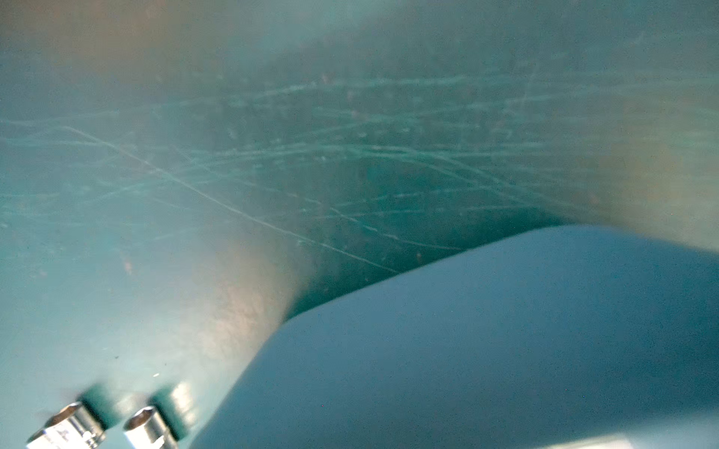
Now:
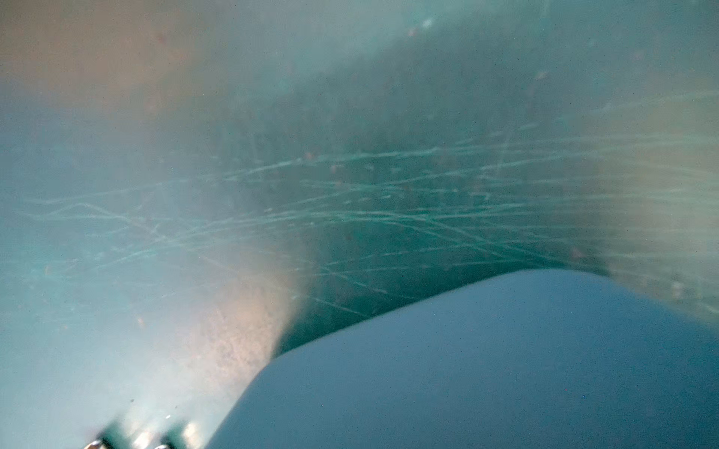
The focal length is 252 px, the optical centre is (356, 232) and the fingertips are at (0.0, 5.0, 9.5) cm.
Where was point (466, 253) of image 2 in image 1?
[482, 196]
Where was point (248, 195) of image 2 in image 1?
[255, 123]
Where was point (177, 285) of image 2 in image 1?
[172, 226]
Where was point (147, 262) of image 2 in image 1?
[139, 198]
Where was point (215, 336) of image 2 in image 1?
[211, 285]
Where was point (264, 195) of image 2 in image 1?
[272, 123]
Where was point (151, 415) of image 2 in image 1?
[138, 373]
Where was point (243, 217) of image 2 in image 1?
[249, 149]
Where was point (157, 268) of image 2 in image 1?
[150, 205]
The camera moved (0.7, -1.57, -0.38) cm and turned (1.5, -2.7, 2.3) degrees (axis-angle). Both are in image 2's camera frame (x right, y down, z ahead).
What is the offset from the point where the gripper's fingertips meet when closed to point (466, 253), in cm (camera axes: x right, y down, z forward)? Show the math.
Same point in image 1: (482, 196)
Lens distortion: small
Without the rotation = (482, 196) rotated by (-1.5, 2.7, -2.3) degrees = (495, 197)
Disparity in y = 197 - 253 = -56 px
Pixels from centre = 197 - 232 = -35 px
Depth = (focal length × move down - pixels from centre × move ahead) / disparity = (252 × (-1.57) - (-35) × (-0.38)) / (-56) = (-395.64 - 13.3) / (-56) = -408.94 / (-56) = 7.3 cm
Right of the camera = (x - centre x) × depth / focal length = (466 - 356) × 7.3 / 252 = 3.2 cm
Down from the camera = (y - centre y) × depth / focal length = (253 - 232) × 7.3 / 252 = 0.6 cm
From the fingertips = (right, down, depth) - fingertips = (3.2, 0.6, 7.3) - (0.0, 5.0, 9.5) = (3.2, -4.4, -2.2) cm
Between the fingers? no
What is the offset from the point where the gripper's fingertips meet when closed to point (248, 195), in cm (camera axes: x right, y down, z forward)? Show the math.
Same point in image 1: (255, 123)
Lens distortion: small
Without the rotation = (255, 123) rotated by (-1.5, 2.7, -2.3) degrees = (266, 136)
Disparity in y = 136 - 195 = -59 px
Pixels from centre = 136 - 232 = -96 px
Depth = (focal length × move down - pixels from centre × move ahead) / disparity = (252 × (-1.57) - (-96) × (-0.38)) / (-59) = (-395.64 - 36.48) / (-59) = -432.12 / (-59) = 7.3 cm
Right of the camera = (x - centre x) × depth / focal length = (248 - 356) × 7.3 / 252 = -3.1 cm
Down from the camera = (y - centre y) × depth / focal length = (195 - 232) × 7.3 / 252 = -1.1 cm
From the fingertips = (right, down, depth) - fingertips = (-3.1, -1.1, 7.3) - (0.0, 5.0, 9.5) = (-3.1, -6.1, -2.2) cm
Between the fingers? no
